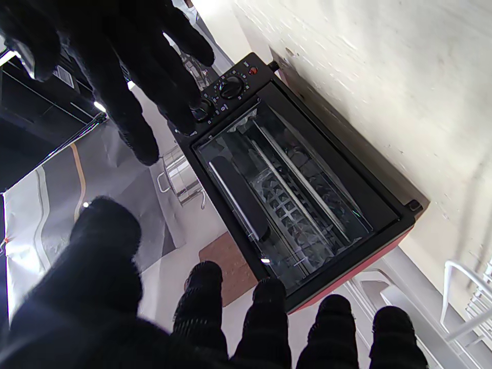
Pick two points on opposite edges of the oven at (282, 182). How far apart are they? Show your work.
Actual size ≈ 16.9 cm
Endpoints: (230, 234), (333, 134)
Size in pixels = √((333 - 230)² + (234 - 134)²) = 144 px
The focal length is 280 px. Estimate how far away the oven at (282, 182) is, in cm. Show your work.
Distance = focal length · actual size / size in pixels = 280 · 16.9 / 144 = 32.9 cm
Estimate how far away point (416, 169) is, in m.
0.287
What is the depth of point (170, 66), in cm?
20.0
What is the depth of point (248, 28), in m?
0.436
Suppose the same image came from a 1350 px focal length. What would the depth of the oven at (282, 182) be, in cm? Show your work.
Distance = focal length · actual size / size in pixels = 1350 · 16.9 / 144 = 158.4 cm
